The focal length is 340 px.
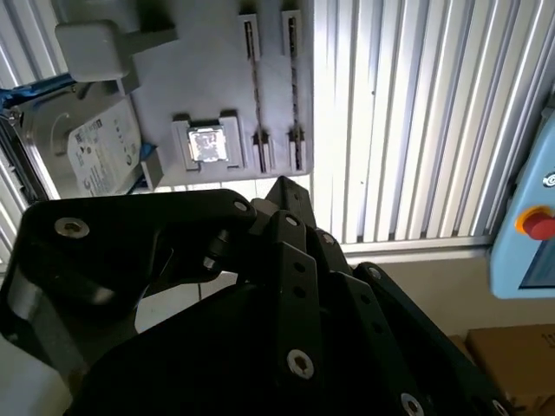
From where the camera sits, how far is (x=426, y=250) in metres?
0.441

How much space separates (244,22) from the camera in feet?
0.905

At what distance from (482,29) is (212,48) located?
0.798 feet

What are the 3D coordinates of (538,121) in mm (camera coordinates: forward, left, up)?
(351, -271, 89)

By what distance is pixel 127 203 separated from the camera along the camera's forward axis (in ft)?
0.288

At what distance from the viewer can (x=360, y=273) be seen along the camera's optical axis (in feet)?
0.372

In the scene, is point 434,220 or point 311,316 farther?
point 434,220

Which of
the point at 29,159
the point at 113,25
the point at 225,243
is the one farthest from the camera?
the point at 29,159

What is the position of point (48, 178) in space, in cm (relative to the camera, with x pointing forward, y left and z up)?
(21.1, 14.1, 1.8)

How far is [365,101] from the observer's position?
1.111 feet

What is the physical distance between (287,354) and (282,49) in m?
0.295

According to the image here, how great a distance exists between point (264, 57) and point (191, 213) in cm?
25.2

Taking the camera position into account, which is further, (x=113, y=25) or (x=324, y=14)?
(x=324, y=14)

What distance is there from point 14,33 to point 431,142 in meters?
0.410

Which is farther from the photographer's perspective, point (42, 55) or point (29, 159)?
point (42, 55)

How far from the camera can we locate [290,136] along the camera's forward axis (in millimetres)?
343

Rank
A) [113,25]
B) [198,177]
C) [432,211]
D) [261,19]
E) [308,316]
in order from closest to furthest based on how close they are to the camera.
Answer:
[308,316], [113,25], [261,19], [198,177], [432,211]

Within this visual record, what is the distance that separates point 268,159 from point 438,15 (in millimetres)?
198

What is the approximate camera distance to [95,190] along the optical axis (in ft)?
0.845

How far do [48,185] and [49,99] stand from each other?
55 millimetres

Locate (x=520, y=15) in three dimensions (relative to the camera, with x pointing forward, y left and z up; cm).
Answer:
(30.1, -21.6, 17.1)

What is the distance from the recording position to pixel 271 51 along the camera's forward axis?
30.5cm

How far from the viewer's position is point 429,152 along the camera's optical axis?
0.368 m
